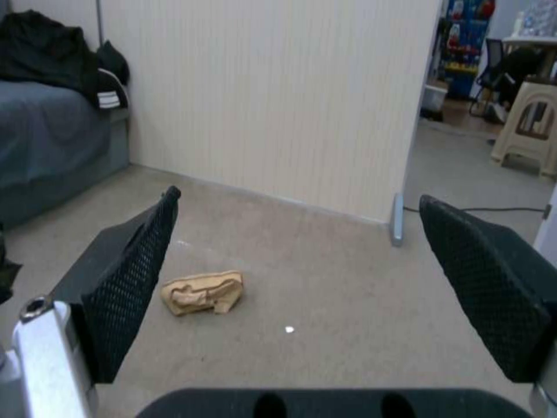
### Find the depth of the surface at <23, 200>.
86.7 centimeters

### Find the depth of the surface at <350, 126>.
107.9 centimeters

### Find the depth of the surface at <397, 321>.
72.5 centimeters

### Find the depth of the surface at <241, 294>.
74.0 centimeters

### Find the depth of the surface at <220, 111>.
116.9 centimeters

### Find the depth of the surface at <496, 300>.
8.2 centimeters

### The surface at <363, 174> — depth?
111.5 centimeters

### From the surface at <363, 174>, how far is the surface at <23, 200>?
113.8 centimeters

